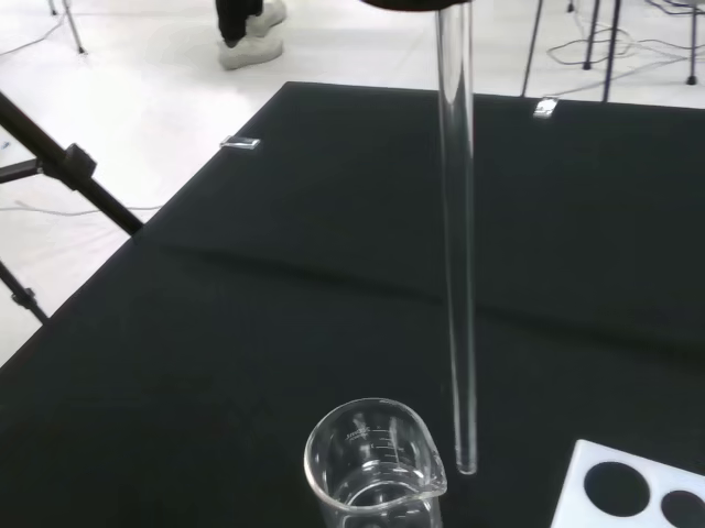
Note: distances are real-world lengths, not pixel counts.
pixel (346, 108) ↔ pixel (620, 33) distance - 196.9 centimetres
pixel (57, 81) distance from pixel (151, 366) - 257.1 centimetres
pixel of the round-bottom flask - not visible
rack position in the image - (640, 488)
